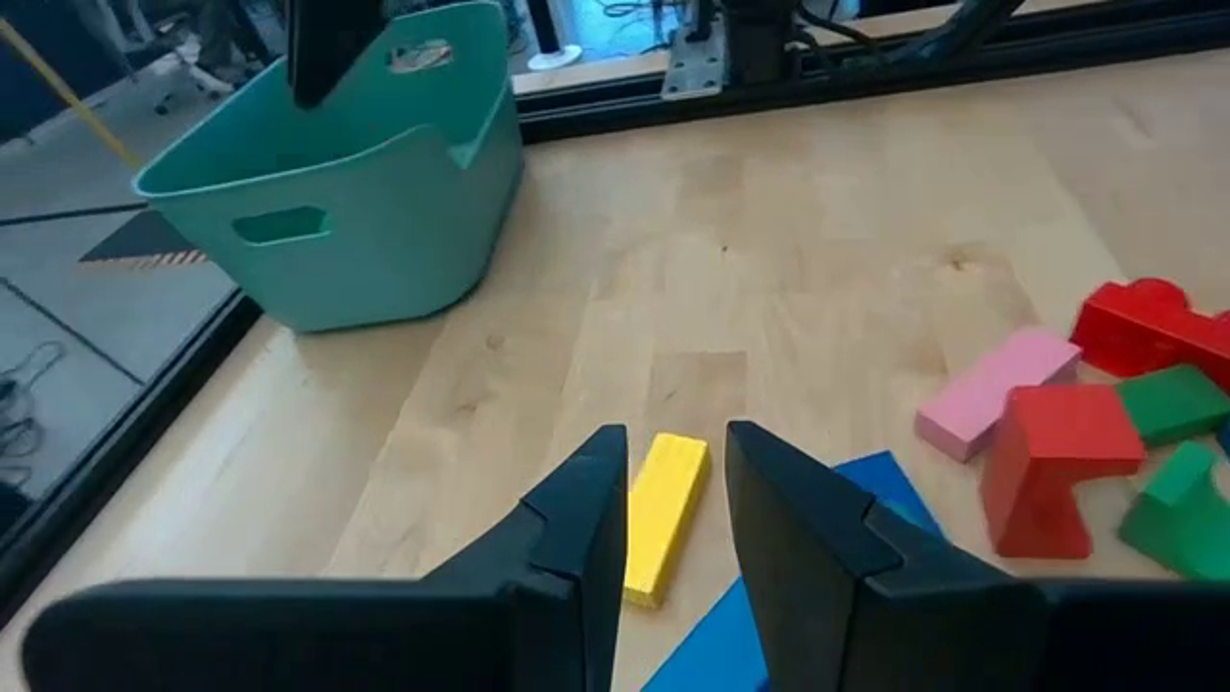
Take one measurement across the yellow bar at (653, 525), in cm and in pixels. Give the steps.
True span: about 7.4 cm
Edge pixels: (625, 604), (686, 436)
Span in pixels = sqrt((686 - 625)^2 + (604 - 436)^2) = 179 px
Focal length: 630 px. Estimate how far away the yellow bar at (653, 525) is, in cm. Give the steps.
Distance from the camera = focal length * true span / span in pixels = 630 * 7.4 / 179 = 26.0 cm
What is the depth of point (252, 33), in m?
3.85
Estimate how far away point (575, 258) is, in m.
0.42
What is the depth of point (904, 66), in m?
0.48
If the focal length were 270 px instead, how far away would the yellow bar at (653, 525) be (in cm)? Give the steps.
Distance from the camera = focal length * true span / span in pixels = 270 * 7.4 / 179 = 11.2 cm
